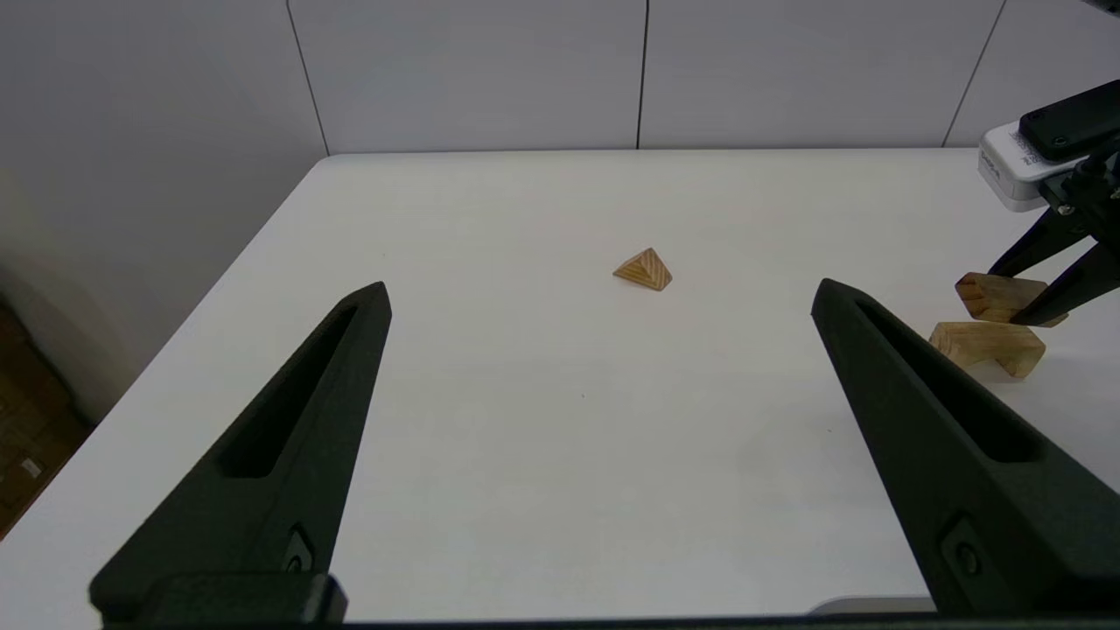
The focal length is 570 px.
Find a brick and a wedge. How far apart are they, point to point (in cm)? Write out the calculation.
Brick: at (997, 298), depth ≈ 36.7 cm
Wedge: at (644, 269), depth ≈ 48.9 cm
Gap in the image plane ≈ 21.8 cm
Depth gap = 48.9 - 36.7 = 12.2 cm
Straight-line distance = √(gap in the image plane² + depth gap²) = √(21.8² + 12.2²) = 25.0 cm
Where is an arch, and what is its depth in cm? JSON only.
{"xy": [990, 345], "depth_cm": 37.8}
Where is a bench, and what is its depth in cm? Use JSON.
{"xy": [526, 437], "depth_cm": 36.1}
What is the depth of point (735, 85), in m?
0.668
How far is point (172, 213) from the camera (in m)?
0.782
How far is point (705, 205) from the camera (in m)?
0.600
